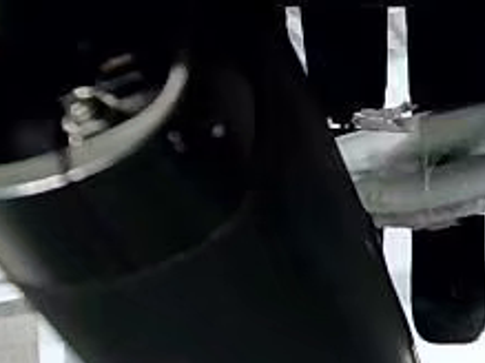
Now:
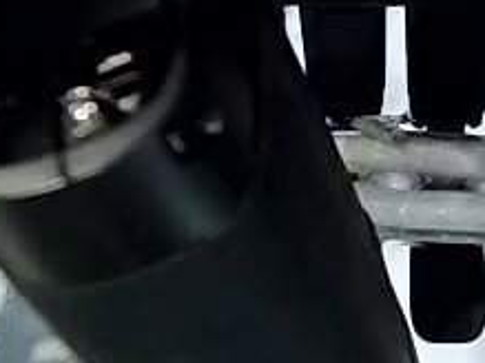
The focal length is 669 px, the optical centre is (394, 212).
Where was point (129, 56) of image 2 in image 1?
on the gripper
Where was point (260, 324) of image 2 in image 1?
on the gripper
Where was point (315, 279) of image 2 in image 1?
on the gripper
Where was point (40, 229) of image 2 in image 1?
on the gripper
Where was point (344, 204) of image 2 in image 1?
on the gripper
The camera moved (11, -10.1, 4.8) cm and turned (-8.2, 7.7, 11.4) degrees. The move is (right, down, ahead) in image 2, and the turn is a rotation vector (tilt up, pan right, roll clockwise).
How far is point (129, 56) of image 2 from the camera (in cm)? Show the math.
Match in image 1: it moves with the camera, so can't triangulate
Depth ~ 5.5 cm
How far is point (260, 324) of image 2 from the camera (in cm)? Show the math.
Match in image 1: it moves with the camera, so can't triangulate
Depth ~ 6.3 cm
